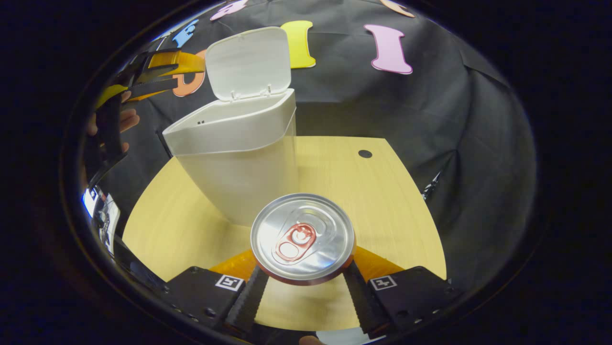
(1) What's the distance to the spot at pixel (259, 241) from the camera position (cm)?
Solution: 10 centimeters
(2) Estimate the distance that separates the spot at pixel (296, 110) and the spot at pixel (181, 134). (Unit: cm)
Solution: 50 centimeters
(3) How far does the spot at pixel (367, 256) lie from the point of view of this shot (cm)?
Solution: 11 centimeters
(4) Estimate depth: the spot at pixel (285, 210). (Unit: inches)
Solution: 4 inches
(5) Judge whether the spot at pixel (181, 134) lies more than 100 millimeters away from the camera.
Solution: yes
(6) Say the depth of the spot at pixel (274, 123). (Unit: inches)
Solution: 6 inches
